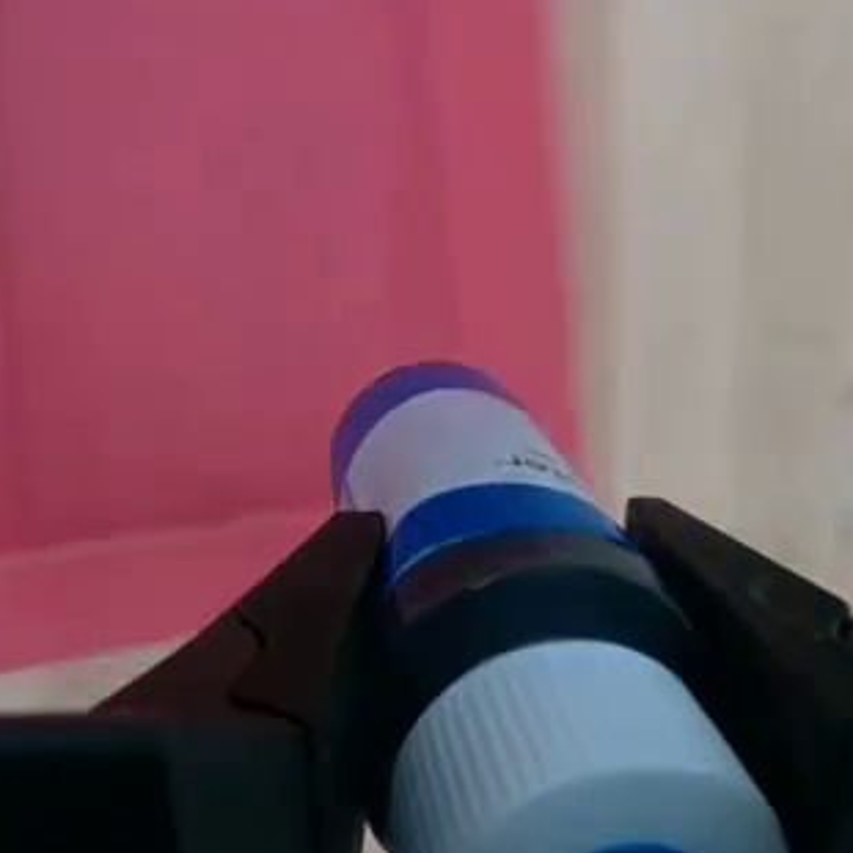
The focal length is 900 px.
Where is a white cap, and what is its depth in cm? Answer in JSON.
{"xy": [568, 771], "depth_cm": 6.0}
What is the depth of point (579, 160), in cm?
29.2
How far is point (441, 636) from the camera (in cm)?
7.3
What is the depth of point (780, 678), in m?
0.068
